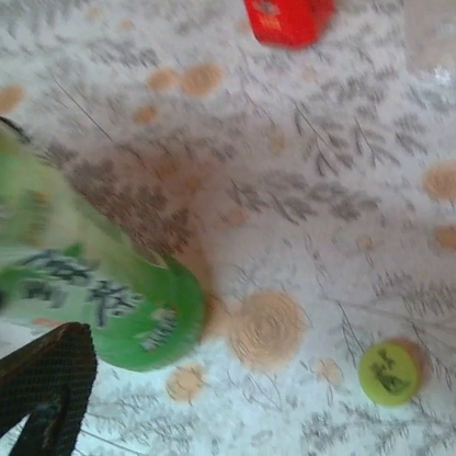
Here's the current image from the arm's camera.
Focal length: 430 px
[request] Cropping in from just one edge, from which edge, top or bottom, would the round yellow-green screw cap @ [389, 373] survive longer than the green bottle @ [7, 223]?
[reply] Top
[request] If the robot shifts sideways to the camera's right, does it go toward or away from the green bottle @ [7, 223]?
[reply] Away from
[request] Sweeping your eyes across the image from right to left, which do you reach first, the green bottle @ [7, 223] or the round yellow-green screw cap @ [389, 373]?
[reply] The round yellow-green screw cap
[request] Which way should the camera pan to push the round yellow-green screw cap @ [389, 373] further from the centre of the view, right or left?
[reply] Left
